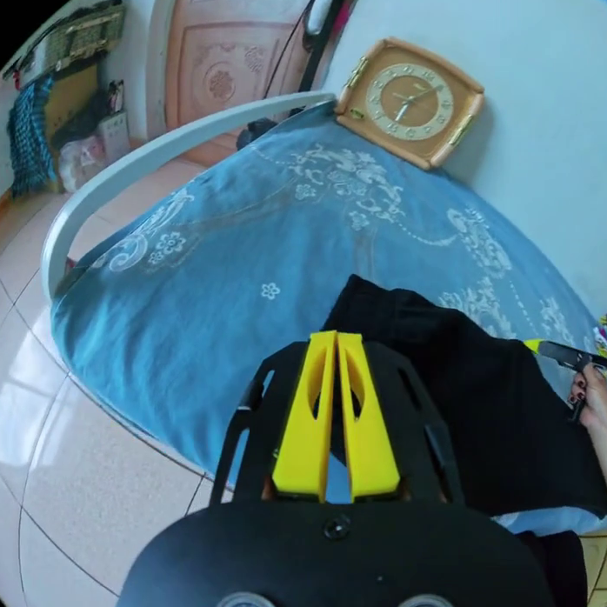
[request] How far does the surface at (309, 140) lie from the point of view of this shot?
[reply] About 70.3 centimeters.
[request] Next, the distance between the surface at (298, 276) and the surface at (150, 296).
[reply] About 24.0 centimeters.
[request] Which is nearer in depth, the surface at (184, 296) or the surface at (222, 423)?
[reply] The surface at (222, 423).
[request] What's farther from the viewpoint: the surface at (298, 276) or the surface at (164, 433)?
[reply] The surface at (298, 276).
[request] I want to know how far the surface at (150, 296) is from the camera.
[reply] About 33.8 centimeters.
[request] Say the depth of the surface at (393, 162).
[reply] About 77.4 centimeters.
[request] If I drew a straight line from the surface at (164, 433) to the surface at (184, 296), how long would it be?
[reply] About 19.3 centimeters.
